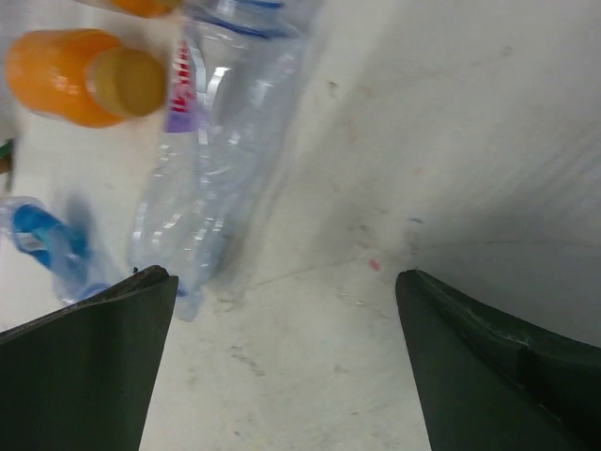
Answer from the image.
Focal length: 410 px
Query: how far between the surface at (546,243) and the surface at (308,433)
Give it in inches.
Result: 5.6 in
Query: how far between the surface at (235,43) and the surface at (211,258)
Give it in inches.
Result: 4.6 in
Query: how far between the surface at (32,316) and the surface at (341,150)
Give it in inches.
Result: 22.3 in
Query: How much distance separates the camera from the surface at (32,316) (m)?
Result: 0.552 m
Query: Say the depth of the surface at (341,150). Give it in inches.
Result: 6.7 in
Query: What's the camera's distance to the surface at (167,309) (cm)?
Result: 14.2 cm
